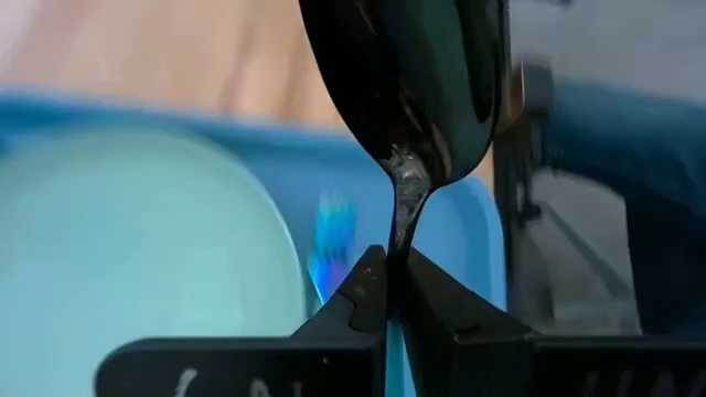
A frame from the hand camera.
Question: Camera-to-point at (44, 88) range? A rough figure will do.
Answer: 0.30 metres

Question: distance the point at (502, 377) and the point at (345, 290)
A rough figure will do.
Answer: 0.04 metres

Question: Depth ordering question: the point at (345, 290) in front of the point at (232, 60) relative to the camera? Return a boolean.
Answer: true

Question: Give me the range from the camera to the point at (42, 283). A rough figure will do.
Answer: 0.24 metres

